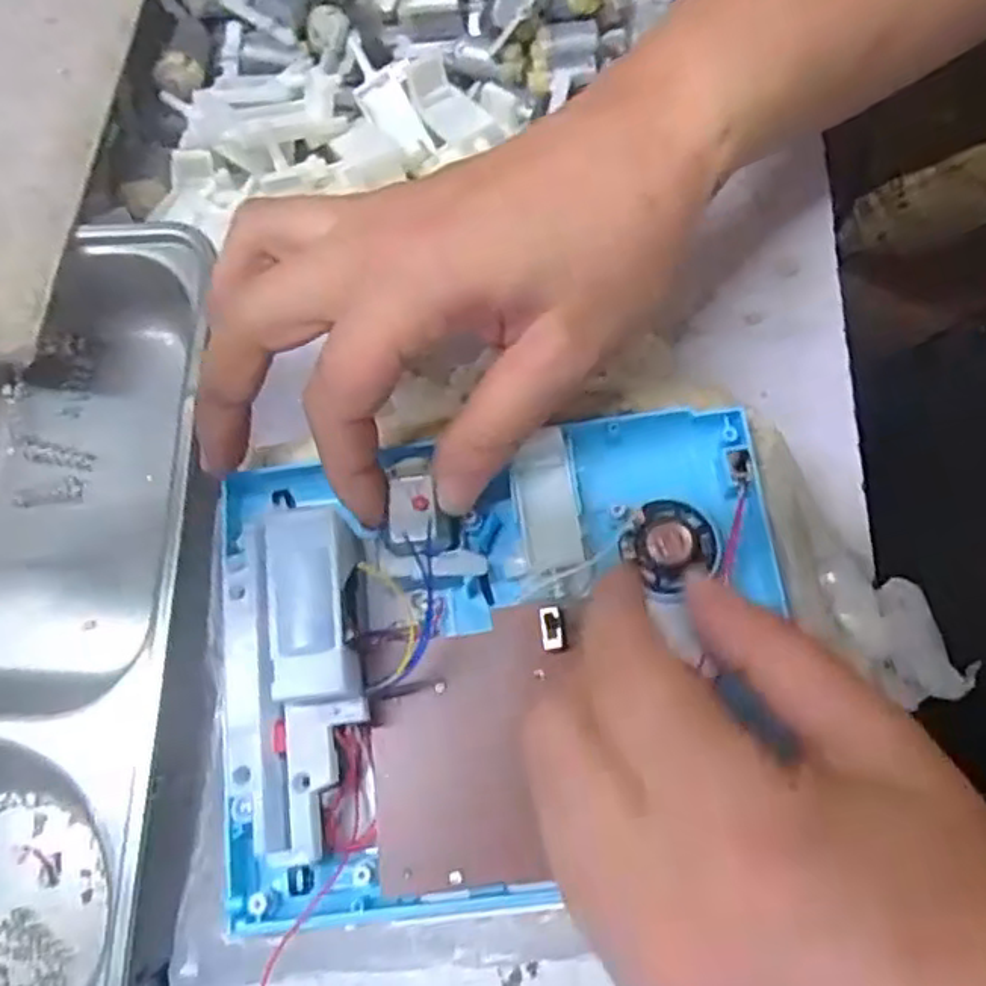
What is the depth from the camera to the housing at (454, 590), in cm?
24.5
